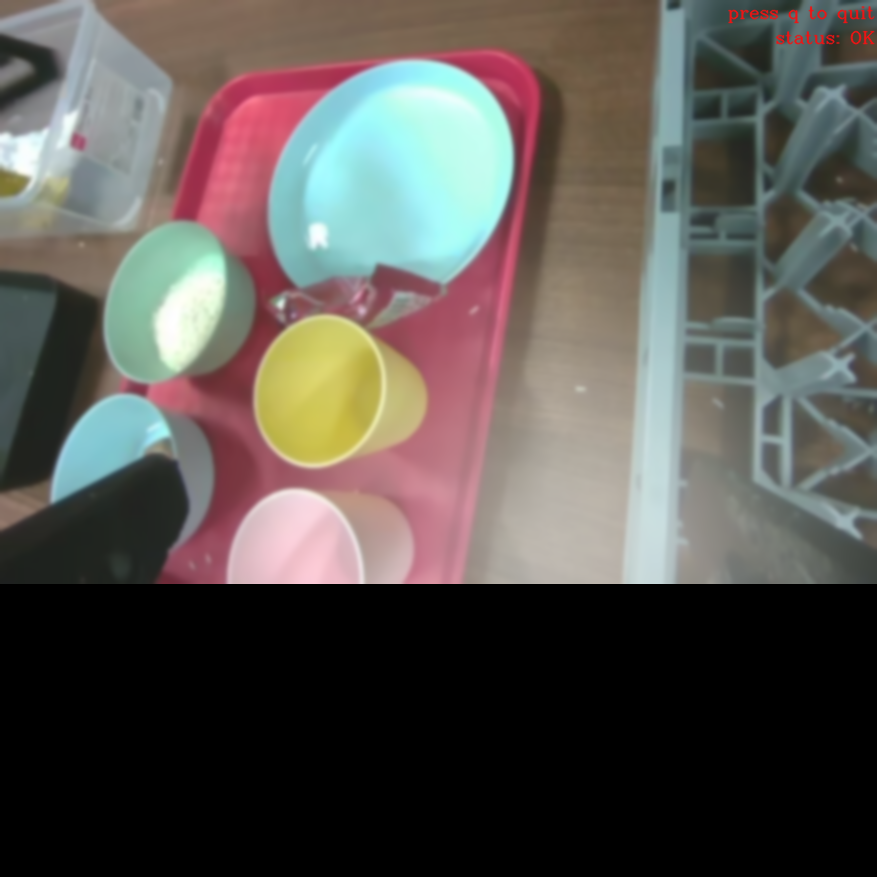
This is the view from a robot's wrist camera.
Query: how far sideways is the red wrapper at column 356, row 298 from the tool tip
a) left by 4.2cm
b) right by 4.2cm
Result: a
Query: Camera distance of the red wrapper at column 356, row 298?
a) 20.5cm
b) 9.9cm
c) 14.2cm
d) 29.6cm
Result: d
